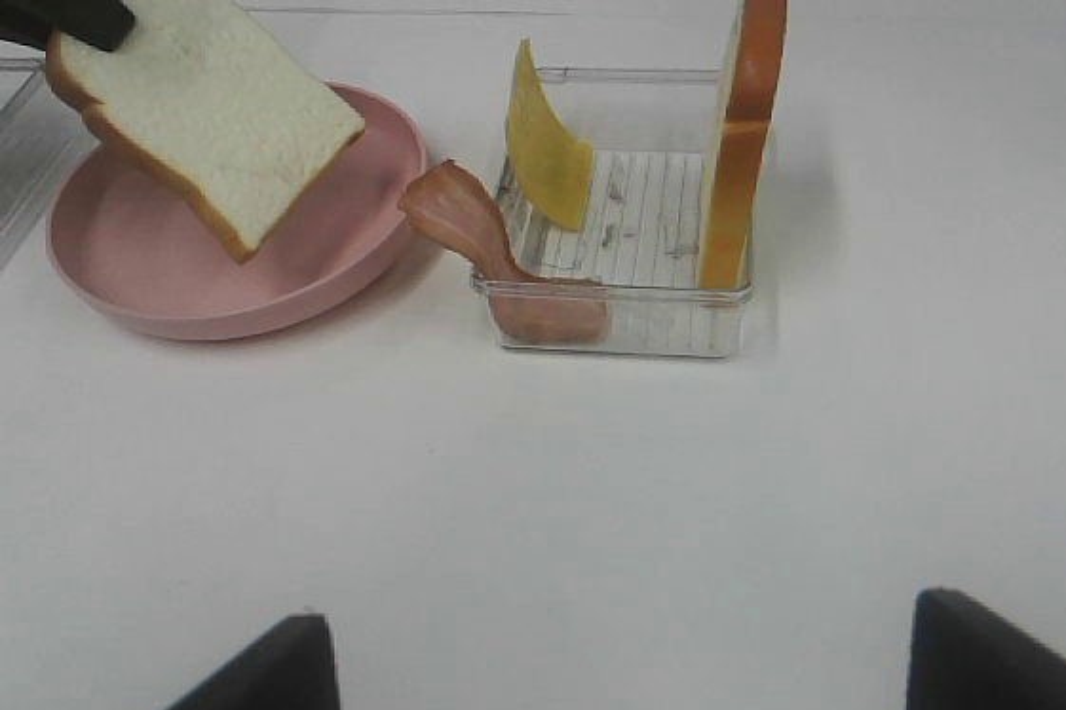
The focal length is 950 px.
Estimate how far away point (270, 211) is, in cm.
46.5
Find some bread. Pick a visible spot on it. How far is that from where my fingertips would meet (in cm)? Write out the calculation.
Where the fingertips would meet: at (611, 667), depth ≈ 12.0 cm
Bread: at (757, 38), depth ≈ 40.1 cm
Ahead = object depth − fingertip depth = 40.1 − 12.0 = 28.1 cm
Right of the fingertips ≈ 6.2 cm
Down from the fingertips ≈ -19.1 cm
Total distance = √(ahead² + right² + down²) = √(28.1² + 6.2² + (-19.1)²) = 34.5 cm
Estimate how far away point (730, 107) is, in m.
0.412
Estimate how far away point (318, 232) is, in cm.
53.4
